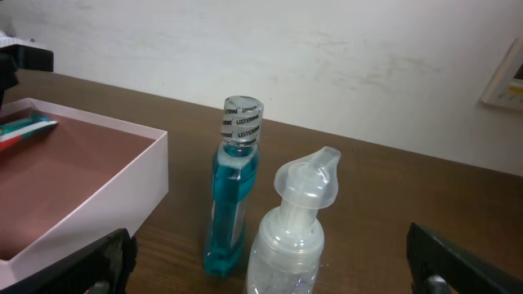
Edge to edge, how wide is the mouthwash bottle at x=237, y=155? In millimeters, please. About 31 mm
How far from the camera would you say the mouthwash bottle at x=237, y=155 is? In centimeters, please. About 20.9 cm
